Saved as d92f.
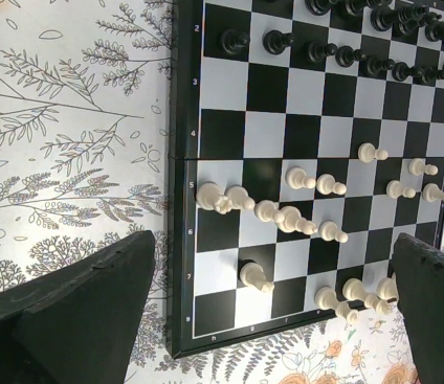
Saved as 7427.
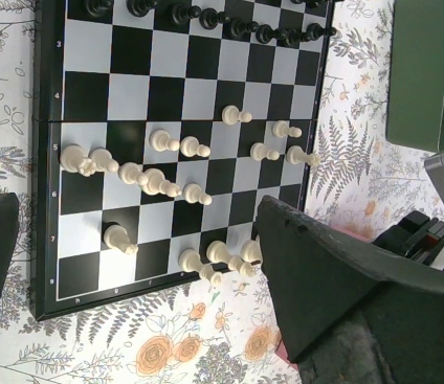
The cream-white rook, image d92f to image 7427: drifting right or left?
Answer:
left
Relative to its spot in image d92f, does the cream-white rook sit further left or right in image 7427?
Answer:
left
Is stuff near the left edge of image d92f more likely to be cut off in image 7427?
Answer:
yes
